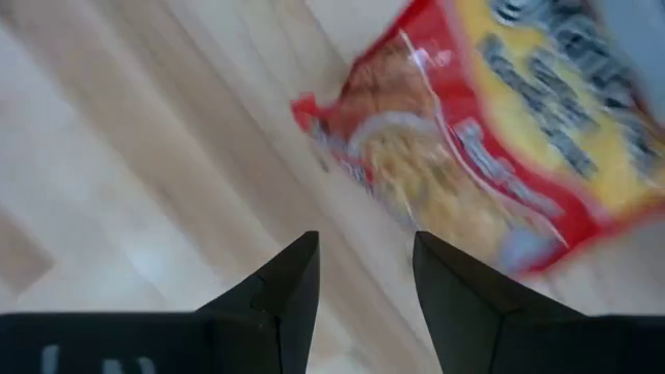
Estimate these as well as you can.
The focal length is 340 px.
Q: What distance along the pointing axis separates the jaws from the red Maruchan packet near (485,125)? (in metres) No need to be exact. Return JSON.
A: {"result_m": 0.03}
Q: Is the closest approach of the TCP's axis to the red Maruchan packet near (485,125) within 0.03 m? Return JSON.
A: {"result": false}
